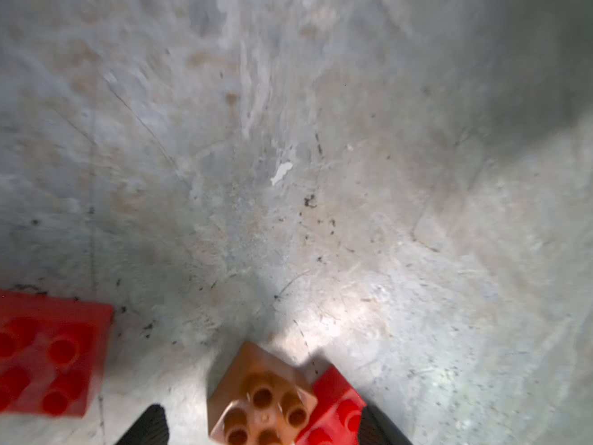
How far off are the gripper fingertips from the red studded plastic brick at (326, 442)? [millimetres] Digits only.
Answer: 44
